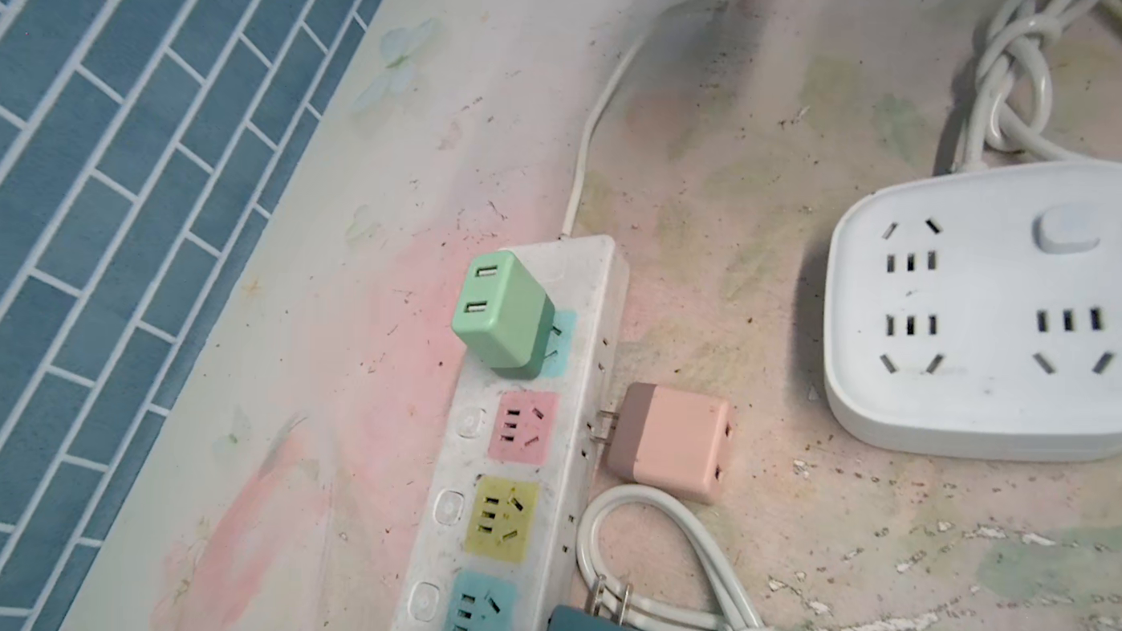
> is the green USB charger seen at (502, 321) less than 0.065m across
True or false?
True.
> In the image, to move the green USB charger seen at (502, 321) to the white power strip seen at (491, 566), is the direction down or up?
Down.
